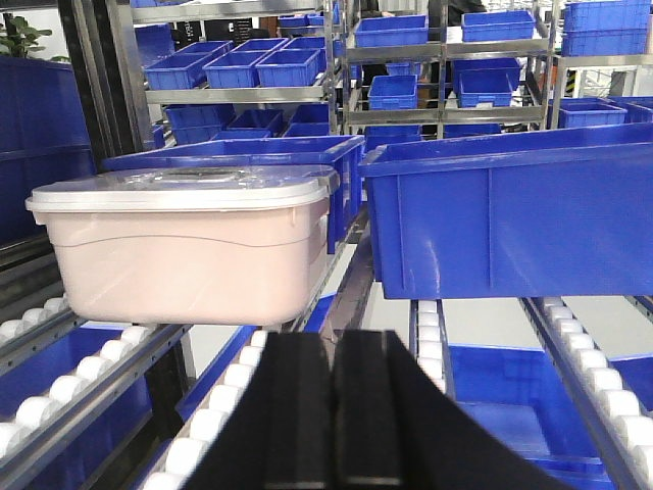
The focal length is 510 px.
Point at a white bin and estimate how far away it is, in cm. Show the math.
Pixel: (189, 245)
Edge pixels: (55, 250), (325, 244)
Apparent size = sqrt((325 - 55)**2 + (250 - 244)**2) = 270 px
Actual size ~ 28.7 cm
Depth = focal length * actual size / apparent size = 510 * 28.7 / 270 = 54.2 cm
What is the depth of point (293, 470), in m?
0.072
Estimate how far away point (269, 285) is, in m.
0.509
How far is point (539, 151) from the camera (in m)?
0.529
